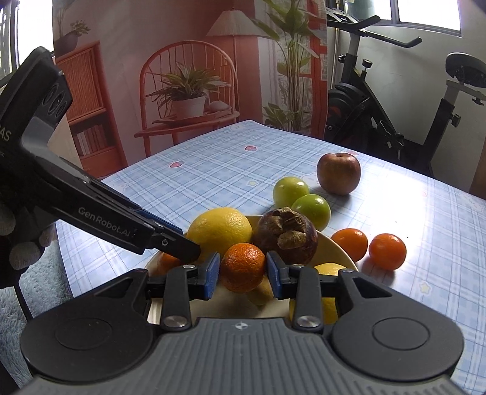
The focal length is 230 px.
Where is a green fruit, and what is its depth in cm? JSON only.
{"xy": [313, 206], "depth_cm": 23.1}
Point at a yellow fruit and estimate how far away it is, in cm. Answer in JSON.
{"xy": [220, 228], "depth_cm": 19.6}
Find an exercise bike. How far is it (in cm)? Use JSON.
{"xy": [358, 124], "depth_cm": 101.1}
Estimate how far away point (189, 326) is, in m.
0.055
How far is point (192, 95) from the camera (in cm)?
84.9
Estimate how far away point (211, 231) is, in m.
0.194
